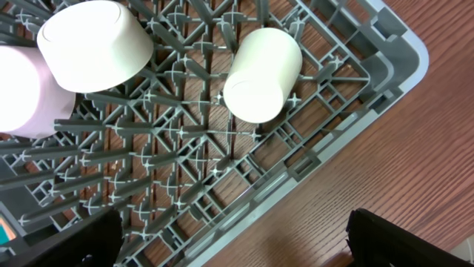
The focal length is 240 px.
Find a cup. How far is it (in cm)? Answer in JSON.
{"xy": [263, 65], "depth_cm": 21.1}
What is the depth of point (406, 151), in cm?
30.8
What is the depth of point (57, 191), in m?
0.269
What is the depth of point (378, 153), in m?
0.313
